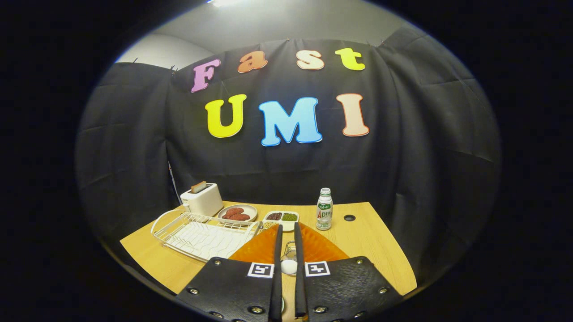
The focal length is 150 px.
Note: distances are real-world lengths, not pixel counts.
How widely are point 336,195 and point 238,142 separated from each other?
2.267 feet

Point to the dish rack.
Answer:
[178,223]

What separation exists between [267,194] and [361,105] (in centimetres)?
83.2

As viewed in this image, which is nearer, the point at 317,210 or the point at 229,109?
the point at 317,210

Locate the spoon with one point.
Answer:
(288,267)

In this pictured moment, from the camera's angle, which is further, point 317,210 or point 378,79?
point 378,79

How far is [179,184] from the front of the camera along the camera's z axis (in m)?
0.92

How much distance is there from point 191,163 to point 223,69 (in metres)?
0.82

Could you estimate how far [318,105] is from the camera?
0.74 meters

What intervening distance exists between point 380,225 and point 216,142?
1017 mm

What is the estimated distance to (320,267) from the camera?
6.3 centimetres

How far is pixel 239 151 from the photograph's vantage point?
83.5 centimetres

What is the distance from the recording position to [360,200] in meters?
0.82

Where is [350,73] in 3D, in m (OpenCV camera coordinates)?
(0.372, -0.666, 0.676)

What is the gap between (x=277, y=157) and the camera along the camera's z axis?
0.82m

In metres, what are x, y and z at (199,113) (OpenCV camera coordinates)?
(-0.625, -0.416, 0.800)

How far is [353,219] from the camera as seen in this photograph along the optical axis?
1.858 ft

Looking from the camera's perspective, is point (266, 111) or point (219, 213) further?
point (266, 111)

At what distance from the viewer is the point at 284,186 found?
0.85 meters
